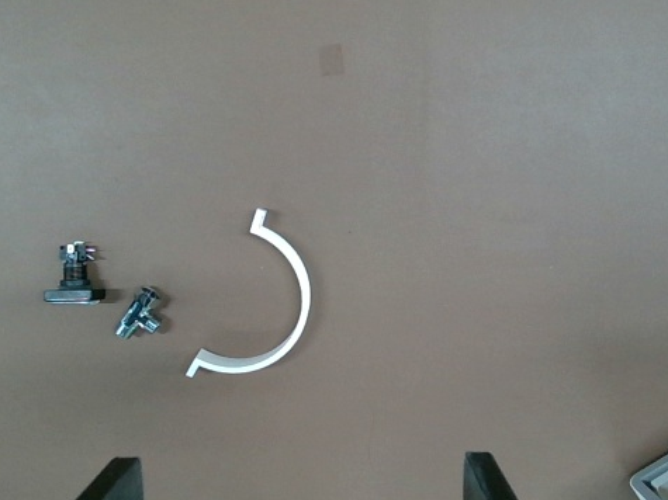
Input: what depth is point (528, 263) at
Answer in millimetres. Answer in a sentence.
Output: The depth is 574 mm.
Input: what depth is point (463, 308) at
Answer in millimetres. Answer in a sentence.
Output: The depth is 581 mm.
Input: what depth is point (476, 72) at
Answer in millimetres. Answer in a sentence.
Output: The depth is 549 mm.
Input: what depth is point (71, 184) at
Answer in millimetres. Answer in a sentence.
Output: The depth is 570 mm.
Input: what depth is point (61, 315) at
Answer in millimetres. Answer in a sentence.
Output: The depth is 589 mm.
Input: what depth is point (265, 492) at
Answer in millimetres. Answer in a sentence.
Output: The depth is 612 mm.
